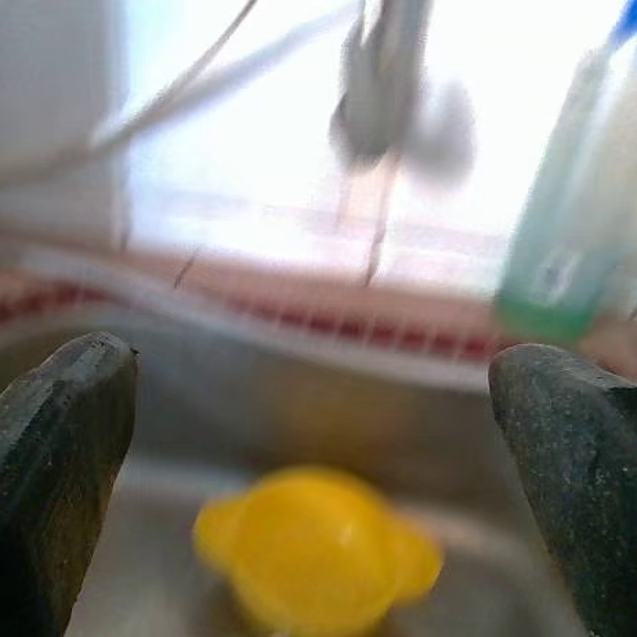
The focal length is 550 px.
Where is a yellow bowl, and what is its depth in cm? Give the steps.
Pixel: (312, 552)
Endpoints: (262, 481), (378, 624)
Apparent span = √((378 − 262)² + (624 − 481)²) = 184 px
Actual span ≈ 11.0 cm
Depth = focal length × actual span ÷ apparent span = 550 × 11.0 ÷ 184 = 32.9 cm
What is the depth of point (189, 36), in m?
0.35
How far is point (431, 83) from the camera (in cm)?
34.7
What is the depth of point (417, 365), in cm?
33.4
